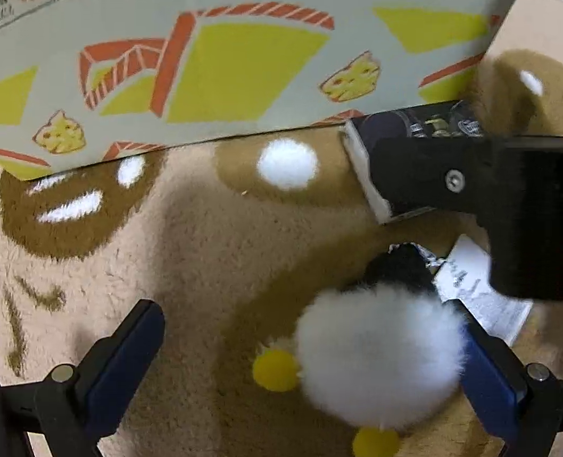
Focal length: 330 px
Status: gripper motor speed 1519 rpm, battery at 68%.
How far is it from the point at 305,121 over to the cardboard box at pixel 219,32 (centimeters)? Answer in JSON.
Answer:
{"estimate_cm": 6.4}
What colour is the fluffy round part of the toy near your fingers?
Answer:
White
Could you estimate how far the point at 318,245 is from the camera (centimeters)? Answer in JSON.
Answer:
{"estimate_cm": 13.1}
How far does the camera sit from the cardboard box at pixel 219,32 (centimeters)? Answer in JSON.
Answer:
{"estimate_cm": 8.8}
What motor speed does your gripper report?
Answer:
1519 rpm
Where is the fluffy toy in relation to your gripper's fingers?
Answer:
The fluffy toy is next to the blue pad of your right-hand finger.
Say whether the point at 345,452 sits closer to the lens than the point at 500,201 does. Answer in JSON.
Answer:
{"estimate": false}
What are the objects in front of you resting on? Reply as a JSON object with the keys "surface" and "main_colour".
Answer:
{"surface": "soft fabric or blanket", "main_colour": "brown"}
